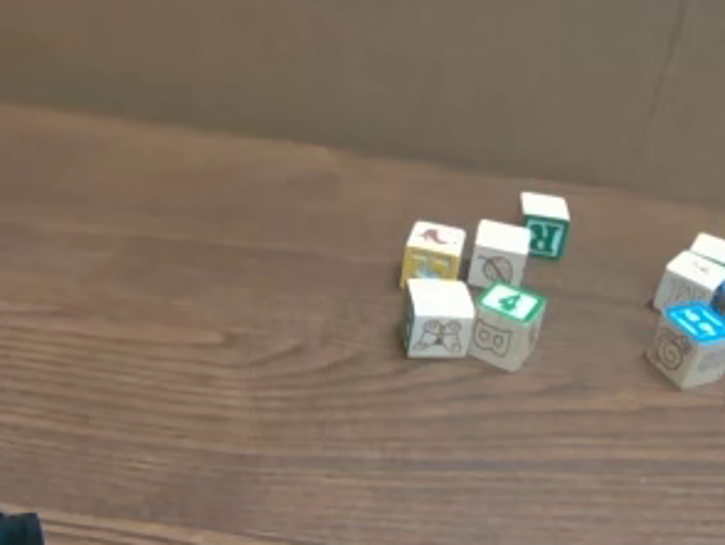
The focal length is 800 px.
Q: Would the white cube at (440, 319) be narrow enough for fingers opened to 8 centimeters?
[A] No [B] Yes
A: [B]
Q: For horizontal centring in the photo, must the teal-marked cube at (543, 208) travel left or right?
[A] left [B] right
A: [A]
Q: To reach the white cube at (440, 319) in this image, which way should the teal-marked cube at (543, 208) go vertically?
[A] up [B] down
A: [B]
